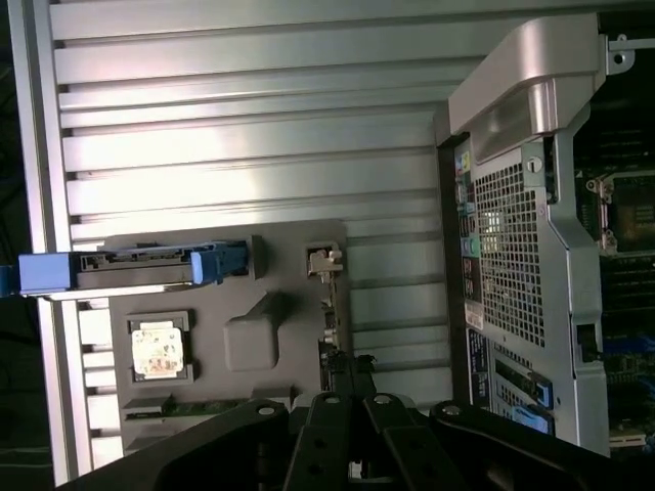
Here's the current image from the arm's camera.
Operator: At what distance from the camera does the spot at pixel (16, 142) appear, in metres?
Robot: Close to 1.189 m.
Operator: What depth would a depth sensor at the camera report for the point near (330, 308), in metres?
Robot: Approximately 0.317 m.
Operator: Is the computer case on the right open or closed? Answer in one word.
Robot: Open
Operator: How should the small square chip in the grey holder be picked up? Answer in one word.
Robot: Gently
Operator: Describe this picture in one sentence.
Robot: A black gripper reaches over a grey holder with computer parts on a ribbed metal surface, with a metal computer case on the right.
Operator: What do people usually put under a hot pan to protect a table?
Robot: A trivet or heat-resistant mat
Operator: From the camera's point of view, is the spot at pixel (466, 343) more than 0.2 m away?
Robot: Yes
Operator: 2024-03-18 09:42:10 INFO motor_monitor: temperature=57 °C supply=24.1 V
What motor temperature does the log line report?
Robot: The log line reports a motor temperature of 57 °C.
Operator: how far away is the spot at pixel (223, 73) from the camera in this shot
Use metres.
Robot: About 0.363 m.
